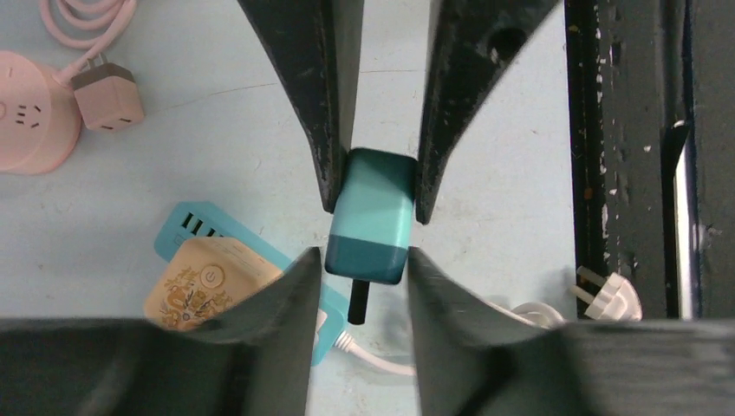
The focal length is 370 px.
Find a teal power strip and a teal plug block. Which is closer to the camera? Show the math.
Teal power strip: pixel (198, 220), depth ≈ 28.1 cm
Teal plug block: pixel (368, 242), depth ≈ 12.1 cm
Depths: 12.1 < 28.1
Closer: teal plug block
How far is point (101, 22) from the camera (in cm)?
31.6
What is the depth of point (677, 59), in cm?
26.2
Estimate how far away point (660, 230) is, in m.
0.264
